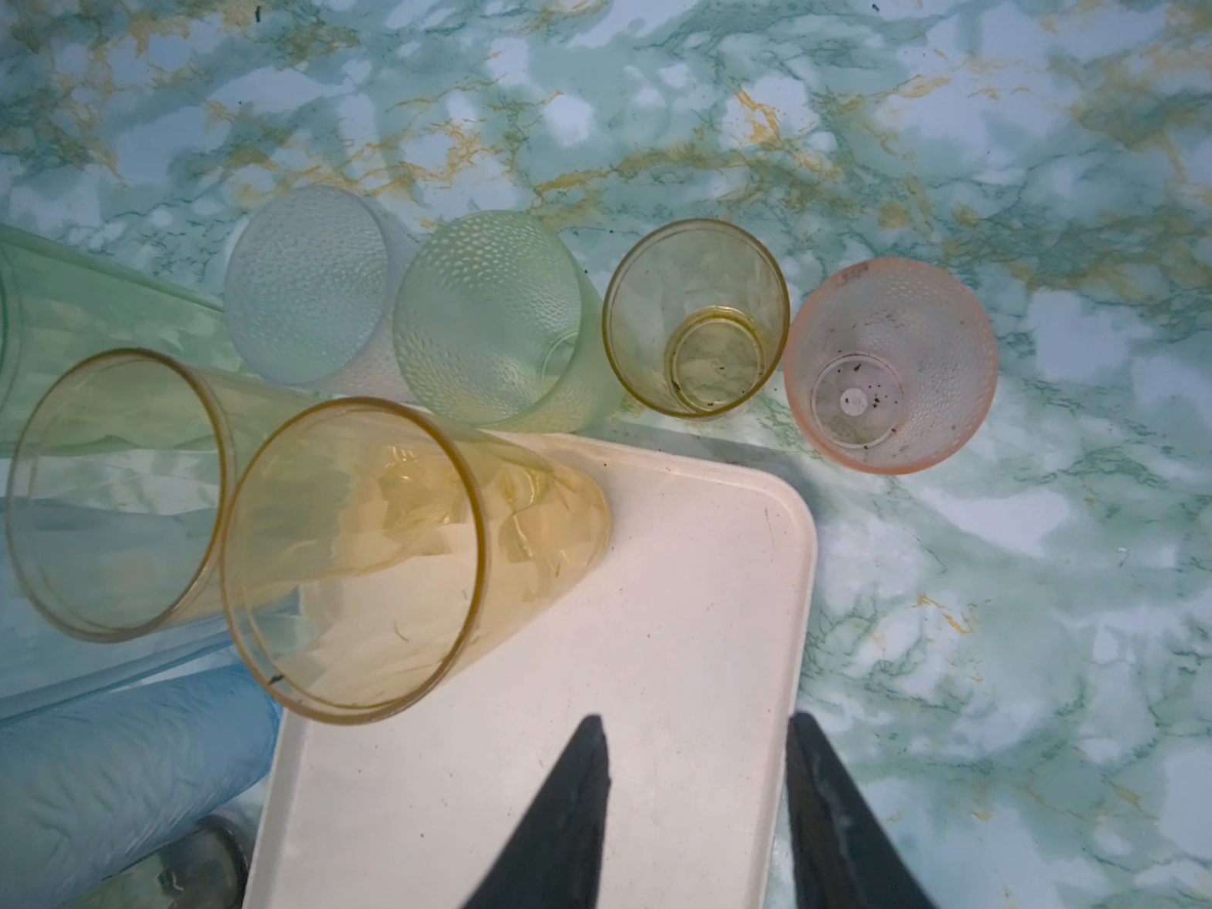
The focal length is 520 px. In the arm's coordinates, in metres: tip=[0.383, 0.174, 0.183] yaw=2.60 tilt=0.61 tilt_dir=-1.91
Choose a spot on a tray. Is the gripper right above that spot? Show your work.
Tray: pixel (665, 648)
Where the gripper would land: (728, 604)
Error right in the picture ≈ -0.033 m
Error up in the picture ≈ -0.021 m
Picture right, in the arm's axes = (cos(yaw), sin(yaw)) = (cos(2.60), sin(2.60)) = (-0.857, 0.516)
Picture up, in the arm's axes = (-sin(yaw), cos(yaw)) = (-0.516, -0.857)
Move = error right × picture right + error up × picture up = -0.033 × (-0.857, 0.516) + (-0.021) × (-0.516, -0.857) = (0.039, 0.001) m
Target = tip + move = (0.383, 0.174) + (0.039, 0.001) = (0.422, 0.175) m
Distance to move = √(0.039² + 0.001²) = 0.039 m
Lined up (within 0.02 m)? 0.039 ≥ 0.02, so no
